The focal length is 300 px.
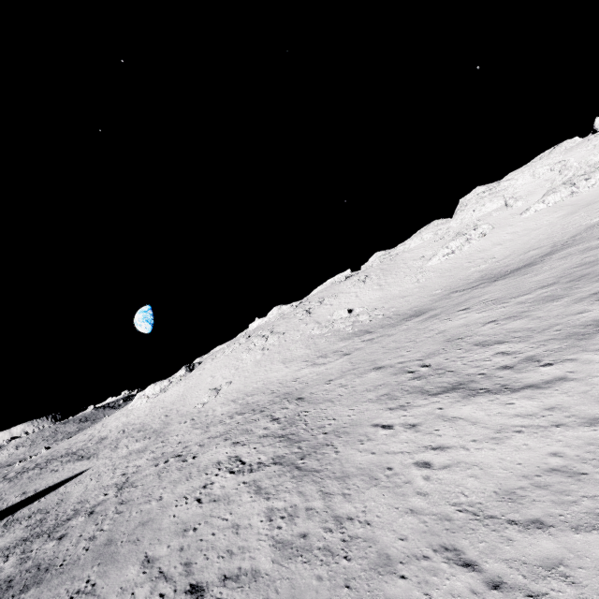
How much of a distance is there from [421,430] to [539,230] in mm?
41969

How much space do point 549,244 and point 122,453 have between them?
54.7 meters

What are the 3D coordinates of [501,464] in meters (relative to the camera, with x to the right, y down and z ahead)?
(6.60, 5.41, 9.80)

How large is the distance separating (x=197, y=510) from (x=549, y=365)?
17.8 metres

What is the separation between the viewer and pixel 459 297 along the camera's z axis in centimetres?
3216

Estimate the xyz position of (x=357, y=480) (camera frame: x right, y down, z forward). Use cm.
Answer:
(230, 722, 1195)

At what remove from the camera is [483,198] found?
6216 cm

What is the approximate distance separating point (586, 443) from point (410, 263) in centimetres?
4838

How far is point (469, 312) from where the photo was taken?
24.7m

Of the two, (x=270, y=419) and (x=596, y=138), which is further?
(x=596, y=138)

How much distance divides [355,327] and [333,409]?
22.1 m

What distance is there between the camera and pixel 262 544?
35.1ft

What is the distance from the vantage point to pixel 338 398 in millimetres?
20359

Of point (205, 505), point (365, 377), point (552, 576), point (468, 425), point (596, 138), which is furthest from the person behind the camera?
point (596, 138)

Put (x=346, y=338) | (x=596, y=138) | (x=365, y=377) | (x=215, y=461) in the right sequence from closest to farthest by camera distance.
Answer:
(x=215, y=461)
(x=365, y=377)
(x=346, y=338)
(x=596, y=138)

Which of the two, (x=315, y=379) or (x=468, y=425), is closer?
(x=468, y=425)

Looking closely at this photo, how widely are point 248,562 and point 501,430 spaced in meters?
10.1

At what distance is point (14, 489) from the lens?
34.1 metres

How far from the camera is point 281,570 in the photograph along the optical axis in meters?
9.32

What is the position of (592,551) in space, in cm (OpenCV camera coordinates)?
(638, 549, 652)

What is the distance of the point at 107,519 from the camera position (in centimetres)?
1750

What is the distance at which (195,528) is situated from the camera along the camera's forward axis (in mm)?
13070

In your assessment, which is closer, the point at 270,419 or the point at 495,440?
the point at 495,440
